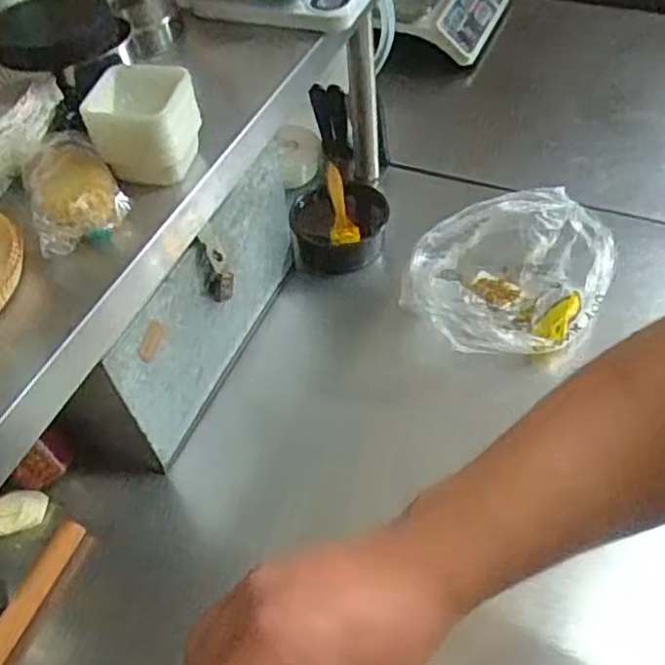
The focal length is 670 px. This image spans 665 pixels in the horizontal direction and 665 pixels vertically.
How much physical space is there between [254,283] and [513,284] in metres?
0.34

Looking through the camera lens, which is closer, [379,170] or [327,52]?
[327,52]

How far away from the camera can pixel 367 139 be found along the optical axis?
102.4cm

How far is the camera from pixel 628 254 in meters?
0.91

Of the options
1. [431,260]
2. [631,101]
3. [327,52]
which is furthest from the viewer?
[631,101]

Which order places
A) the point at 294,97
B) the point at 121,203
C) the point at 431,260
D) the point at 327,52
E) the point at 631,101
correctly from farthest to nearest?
the point at 631,101
the point at 294,97
the point at 327,52
the point at 431,260
the point at 121,203

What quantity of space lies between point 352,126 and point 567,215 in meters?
0.35

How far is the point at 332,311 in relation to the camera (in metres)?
0.92

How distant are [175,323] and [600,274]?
0.51m

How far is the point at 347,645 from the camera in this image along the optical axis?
0.29m

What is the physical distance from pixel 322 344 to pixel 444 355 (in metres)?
0.17

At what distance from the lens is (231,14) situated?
0.75 metres

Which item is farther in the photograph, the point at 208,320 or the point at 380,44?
the point at 380,44

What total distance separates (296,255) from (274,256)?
0.192ft

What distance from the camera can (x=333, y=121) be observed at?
104.5 centimetres

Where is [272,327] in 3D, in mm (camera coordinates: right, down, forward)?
(-79, -7, 879)

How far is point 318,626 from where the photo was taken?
0.950ft

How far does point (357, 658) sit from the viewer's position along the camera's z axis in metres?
0.29

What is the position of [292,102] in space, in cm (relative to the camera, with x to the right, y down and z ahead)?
(-6.3, -35.7, 104.3)

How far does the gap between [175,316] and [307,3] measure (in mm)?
362

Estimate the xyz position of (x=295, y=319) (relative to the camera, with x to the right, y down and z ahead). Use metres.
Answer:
(-0.049, -0.018, 0.892)

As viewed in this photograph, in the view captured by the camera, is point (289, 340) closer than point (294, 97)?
Yes

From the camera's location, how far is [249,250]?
805mm
